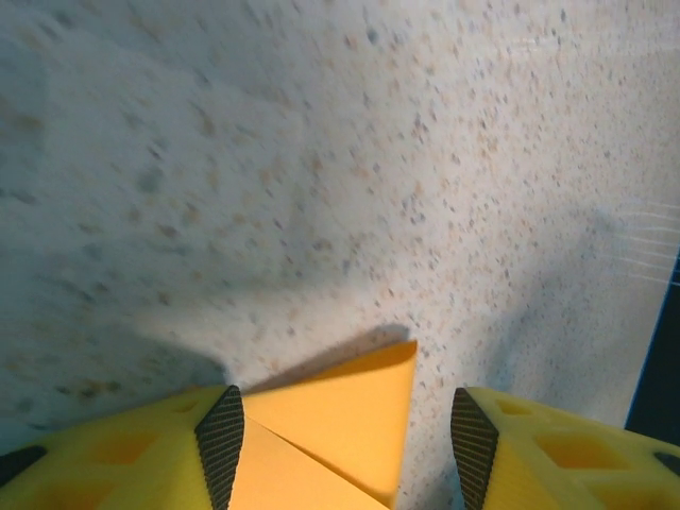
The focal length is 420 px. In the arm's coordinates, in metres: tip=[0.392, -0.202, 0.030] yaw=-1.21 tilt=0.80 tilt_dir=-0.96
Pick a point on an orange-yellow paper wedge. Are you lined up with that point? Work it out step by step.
Orange-yellow paper wedge: pixel (342, 423)
Spot straight below the gripper: (292, 371)
Error right in the picture ≈ 0.013 m
Error up in the picture ≈ -0.021 m
Picture right, in the arm's axes = (cos(yaw), sin(yaw)) = (cos(-1.21), sin(-1.21)) = (0.353, -0.936)
Picture up, in the arm's axes = (-sin(yaw), cos(yaw)) = (0.936, 0.353)
Move = error right · picture right + error up · picture up = 0.013 · (0.353, -0.936) + (-0.021) · (0.936, 0.353) = (-0.015, -0.020) m
Target = tip + move = (0.392, -0.202) + (-0.015, -0.020) = (0.377, -0.222) m
Length of the move = √((-0.015)² + (-0.020)²) = 0.025 m
Lined up (within 0.02 m)? 0.025 ≥ 0.02, so no
